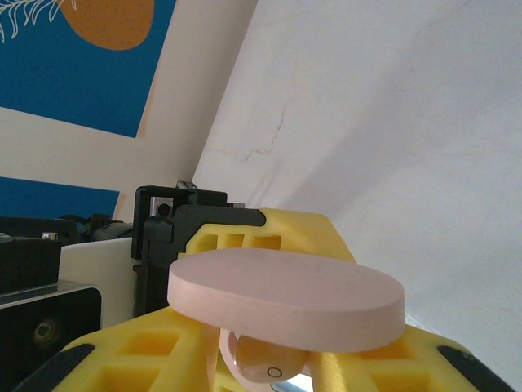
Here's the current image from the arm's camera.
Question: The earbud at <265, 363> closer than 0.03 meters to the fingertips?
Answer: yes

